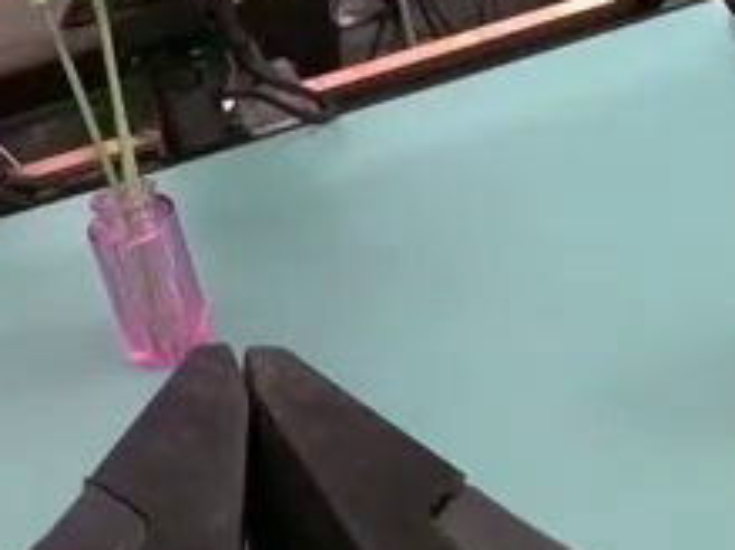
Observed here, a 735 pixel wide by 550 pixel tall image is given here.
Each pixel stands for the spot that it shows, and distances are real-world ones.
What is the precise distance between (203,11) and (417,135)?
164 millimetres

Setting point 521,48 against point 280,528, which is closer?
point 280,528

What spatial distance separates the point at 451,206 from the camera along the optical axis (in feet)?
2.032

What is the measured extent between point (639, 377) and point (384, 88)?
0.441 metres

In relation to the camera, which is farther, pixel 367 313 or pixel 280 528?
pixel 367 313

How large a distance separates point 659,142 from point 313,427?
22.62 inches

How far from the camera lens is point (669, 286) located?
49.2cm

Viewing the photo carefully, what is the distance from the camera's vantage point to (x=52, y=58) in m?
1.046

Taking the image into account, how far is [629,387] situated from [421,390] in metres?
0.078

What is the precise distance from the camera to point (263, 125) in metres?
0.784

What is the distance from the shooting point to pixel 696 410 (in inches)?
16.23

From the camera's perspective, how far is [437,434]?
429 mm

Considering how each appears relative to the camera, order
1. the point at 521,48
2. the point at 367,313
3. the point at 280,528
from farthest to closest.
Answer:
the point at 521,48 > the point at 367,313 > the point at 280,528

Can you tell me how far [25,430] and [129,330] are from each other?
0.228ft

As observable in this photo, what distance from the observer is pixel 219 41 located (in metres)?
0.738

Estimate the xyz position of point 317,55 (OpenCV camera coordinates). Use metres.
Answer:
(-0.054, -0.226, 1.120)

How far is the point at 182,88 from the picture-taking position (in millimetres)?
733

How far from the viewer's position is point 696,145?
0.616 m

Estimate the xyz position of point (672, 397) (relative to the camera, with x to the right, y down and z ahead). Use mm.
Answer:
(105, 43, 421)

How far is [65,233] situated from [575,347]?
38.7 cm

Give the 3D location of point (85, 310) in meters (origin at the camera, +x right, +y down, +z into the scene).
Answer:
(-0.159, 0.020, 0.602)

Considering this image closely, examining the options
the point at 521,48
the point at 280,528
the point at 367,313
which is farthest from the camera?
the point at 521,48
